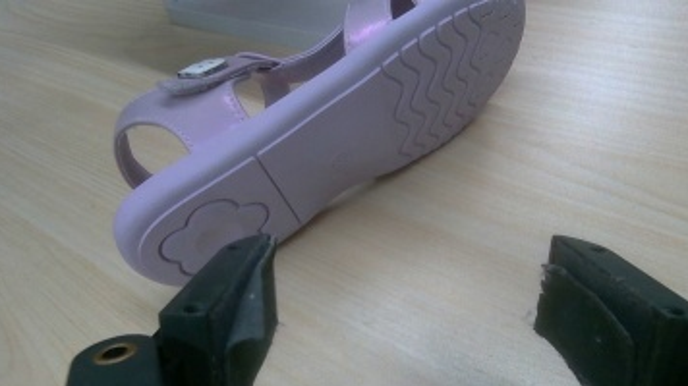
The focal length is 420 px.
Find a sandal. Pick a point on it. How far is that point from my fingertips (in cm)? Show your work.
Where the fingertips would meet: pixel (403, 255), depth ≈ 11.2 cm
Sandal: pixel (402, 74), depth ≈ 14.2 cm
Forward = object depth - fingertip depth = 14.2 - 11.2 = 3.0 cm
Right of the fingertips ≈ 0.2 cm
Down from the fingertips ≈ -6.0 cm
Straight-line distance = √(forward² + right² + down²) = √(3.0² + 0.2² + (-6.0)²) = 6.7 cm
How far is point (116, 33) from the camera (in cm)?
32.6
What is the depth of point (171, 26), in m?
0.32
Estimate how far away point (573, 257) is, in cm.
8.4
